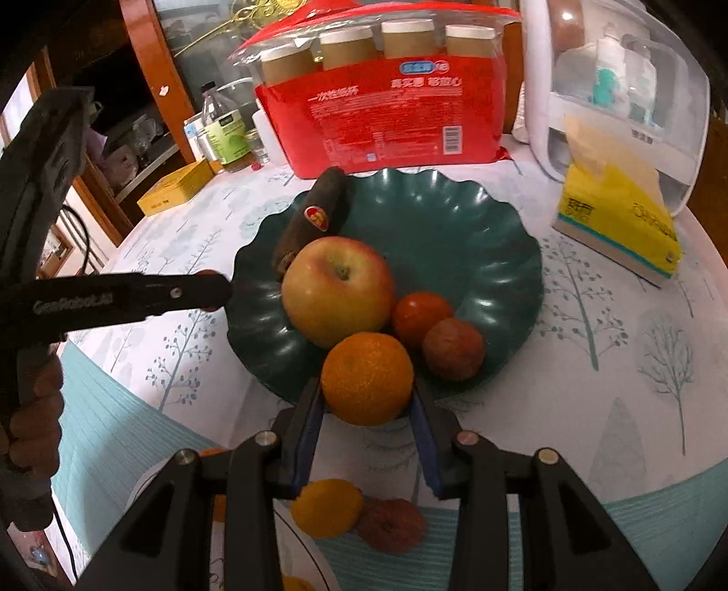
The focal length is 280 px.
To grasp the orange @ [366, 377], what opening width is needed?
0.038 metres

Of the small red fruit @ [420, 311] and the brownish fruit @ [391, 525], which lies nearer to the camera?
The brownish fruit

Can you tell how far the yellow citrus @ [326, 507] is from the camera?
0.105 metres

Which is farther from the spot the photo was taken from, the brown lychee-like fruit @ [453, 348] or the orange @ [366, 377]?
The brown lychee-like fruit

